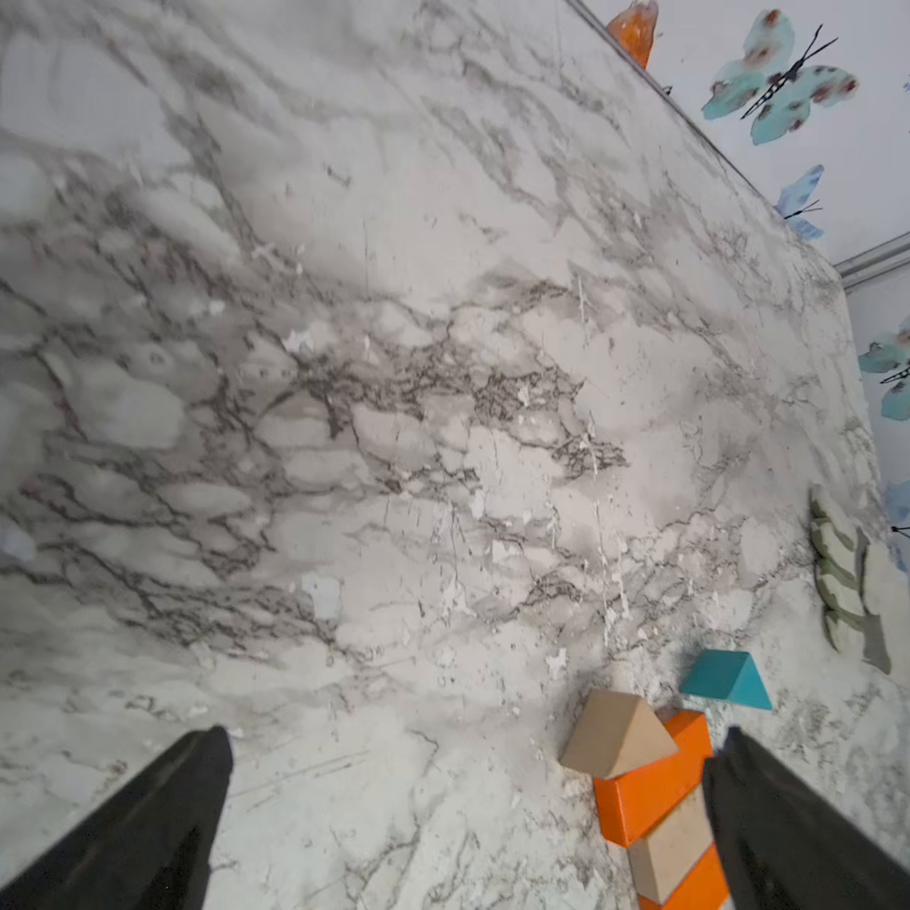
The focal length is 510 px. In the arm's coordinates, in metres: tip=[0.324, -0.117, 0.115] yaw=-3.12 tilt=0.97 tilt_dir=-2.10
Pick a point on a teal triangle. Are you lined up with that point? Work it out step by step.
Teal triangle: at (726, 674)
Where the gripper would land, going straight down: (279, 704)
Gap right in the picture ≈ 0.249 m
Gap up in the picture ≈ 0.002 m
Picture right, in the arm's axes = (cos(yaw), sin(yaw)) = (cos(-3.12), sin(-3.12)) = (-1.000, -0.022)
Picture up, in the arm's axes = (-sin(yaw), cos(yaw)) = (0.022, -1.000)
Move = gap right · picture right + gap up · picture up = 0.249 · (-1.000, -0.022) + 0.002 · (0.022, -1.000) = (-0.249, -0.007) m
Target = tip + move = (0.324, -0.117) + (-0.249, -0.007) = (0.075, -0.124) m
Length of the move = √((-0.249)² + (-0.007)²) = 0.249 m
Lined up (within 0.02 m)? 0.249 ≥ 0.02, so no
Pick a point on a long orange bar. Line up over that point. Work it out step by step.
Long orange bar: at (635, 798)
Where the gripper would land, going straight down: (279, 704)
Gap right in the picture ≈ 0.165 m
Gap up in the picture ≈ -0.047 m
Picture right, in the arm's axes = (cos(yaw), sin(yaw)) = (cos(-3.12), sin(-3.12)) = (-1.000, -0.022)
Picture up, in the arm's axes = (-sin(yaw), cos(yaw)) = (0.022, -1.000)
Move = gap right · picture right + gap up · picture up = 0.165 · (-1.000, -0.022) + (-0.047) · (0.022, -1.000) = (-0.166, 0.043) m
Target = tip + move = (0.324, -0.117) + (-0.166, 0.043) = (0.158, -0.074) m
Length of the move = √((-0.166)² + 0.043²) = 0.171 m
Lined up to begin with (within 0.02 m)? 0.171 ≥ 0.02, so no
